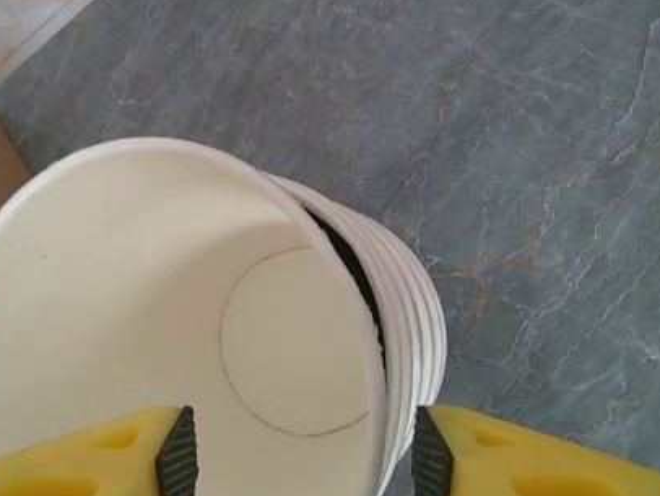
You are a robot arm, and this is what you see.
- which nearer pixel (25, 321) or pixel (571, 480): pixel (571, 480)
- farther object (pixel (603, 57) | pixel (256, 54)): pixel (256, 54)
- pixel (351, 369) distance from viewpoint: 20.8 cm
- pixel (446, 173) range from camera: 31.0 cm
